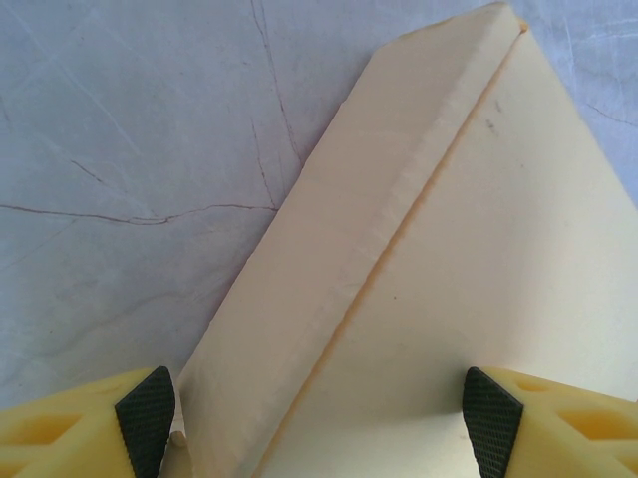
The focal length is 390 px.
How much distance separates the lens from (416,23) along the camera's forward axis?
4.18 inches

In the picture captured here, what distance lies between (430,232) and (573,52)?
11.5 cm

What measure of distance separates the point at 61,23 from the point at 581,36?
160 mm

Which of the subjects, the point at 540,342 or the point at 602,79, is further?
the point at 602,79

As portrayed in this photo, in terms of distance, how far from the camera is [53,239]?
81 mm

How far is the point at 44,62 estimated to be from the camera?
7.3cm

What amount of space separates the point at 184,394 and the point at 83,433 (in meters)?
0.034

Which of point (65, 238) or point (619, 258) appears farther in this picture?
point (619, 258)

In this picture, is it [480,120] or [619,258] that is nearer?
[480,120]

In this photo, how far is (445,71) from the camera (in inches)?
3.03

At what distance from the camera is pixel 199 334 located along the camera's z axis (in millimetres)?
101

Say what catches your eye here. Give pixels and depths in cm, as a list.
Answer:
- grey marbled tabletop [120, 119]: 8.1 cm
- pale yellow flat cardboard box [478, 249]: 8.1 cm

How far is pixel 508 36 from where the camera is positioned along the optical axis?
0.246ft

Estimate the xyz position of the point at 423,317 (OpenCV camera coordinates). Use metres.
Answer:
(0.022, 0.015, 0.078)

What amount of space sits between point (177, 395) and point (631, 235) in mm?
129

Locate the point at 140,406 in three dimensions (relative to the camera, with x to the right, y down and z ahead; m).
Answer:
(-0.035, 0.033, 0.077)

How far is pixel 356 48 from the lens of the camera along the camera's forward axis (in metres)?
0.100

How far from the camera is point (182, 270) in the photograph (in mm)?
95
